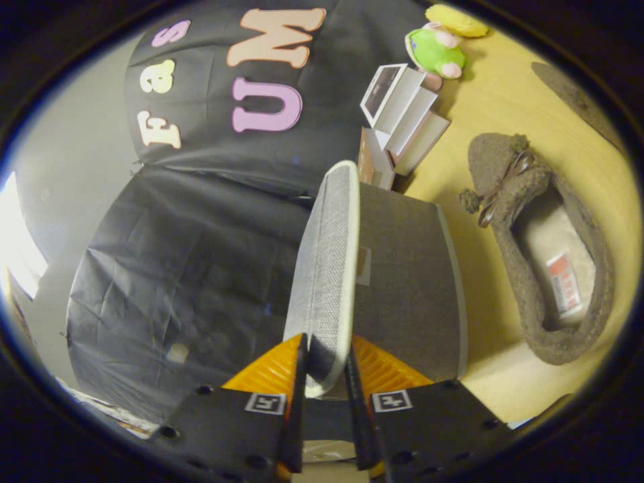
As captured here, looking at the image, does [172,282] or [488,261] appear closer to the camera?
[488,261]

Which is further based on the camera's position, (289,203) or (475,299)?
(289,203)

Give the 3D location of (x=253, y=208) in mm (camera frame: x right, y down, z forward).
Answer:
(-332, -182, 1018)

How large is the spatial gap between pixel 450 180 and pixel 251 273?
784 millimetres

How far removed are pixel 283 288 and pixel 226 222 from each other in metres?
0.45

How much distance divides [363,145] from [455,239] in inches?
14.53

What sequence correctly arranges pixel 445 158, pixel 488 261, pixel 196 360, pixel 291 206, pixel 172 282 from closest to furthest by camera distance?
1. pixel 488 261
2. pixel 445 158
3. pixel 196 360
4. pixel 172 282
5. pixel 291 206

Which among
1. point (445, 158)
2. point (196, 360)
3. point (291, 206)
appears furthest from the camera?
point (291, 206)

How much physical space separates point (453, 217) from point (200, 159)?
1200mm

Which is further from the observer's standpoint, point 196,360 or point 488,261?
point 196,360

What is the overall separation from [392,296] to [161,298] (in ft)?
2.96

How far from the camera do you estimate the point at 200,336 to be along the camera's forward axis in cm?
65.6

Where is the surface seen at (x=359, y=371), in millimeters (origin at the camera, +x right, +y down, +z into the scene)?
(18, 71, 87)

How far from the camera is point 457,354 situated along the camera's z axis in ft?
0.56

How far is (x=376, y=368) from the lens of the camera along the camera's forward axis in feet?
0.29

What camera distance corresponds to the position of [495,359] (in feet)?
0.48

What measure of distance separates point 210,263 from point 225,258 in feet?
0.23

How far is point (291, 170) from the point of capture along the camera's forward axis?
102.1 centimetres

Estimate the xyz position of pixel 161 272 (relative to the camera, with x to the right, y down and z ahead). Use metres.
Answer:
(-0.691, 0.141, 0.754)

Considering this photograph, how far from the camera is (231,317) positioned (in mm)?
728

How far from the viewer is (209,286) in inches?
30.55

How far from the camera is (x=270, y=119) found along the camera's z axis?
76.7cm

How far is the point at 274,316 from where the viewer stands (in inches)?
30.24
